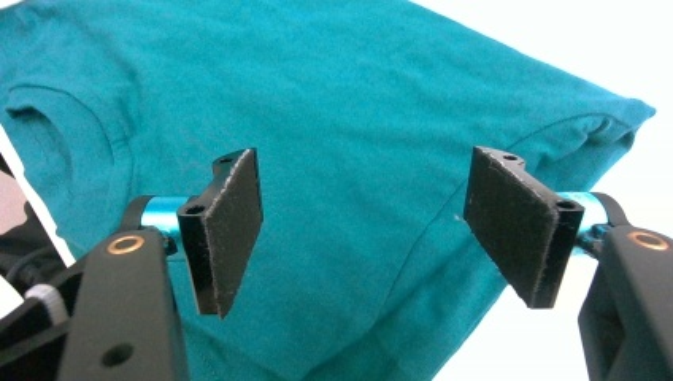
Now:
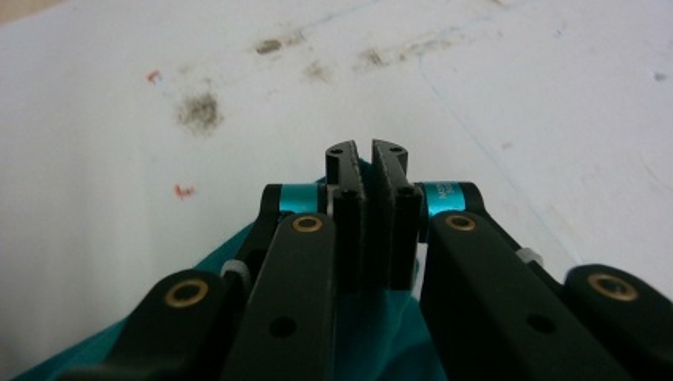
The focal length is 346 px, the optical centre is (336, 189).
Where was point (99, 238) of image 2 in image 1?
out of view
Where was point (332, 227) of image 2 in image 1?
on the gripper
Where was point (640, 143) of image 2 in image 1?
out of view
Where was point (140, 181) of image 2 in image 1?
out of view
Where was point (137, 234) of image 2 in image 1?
out of view
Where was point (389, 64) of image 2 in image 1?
out of view
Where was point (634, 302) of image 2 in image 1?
on the gripper
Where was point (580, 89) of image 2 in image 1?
out of view
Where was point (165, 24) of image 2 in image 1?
out of view
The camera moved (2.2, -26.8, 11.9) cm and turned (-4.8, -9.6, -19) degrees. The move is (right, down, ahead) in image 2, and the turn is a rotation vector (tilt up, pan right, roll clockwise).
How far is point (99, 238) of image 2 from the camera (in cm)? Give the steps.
In image 1: out of view, so can't triangulate
Depth ≈ 17.6 cm
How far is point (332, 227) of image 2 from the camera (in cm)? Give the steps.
In image 1: it moves with the camera, so can't triangulate
Depth ≈ 7.5 cm
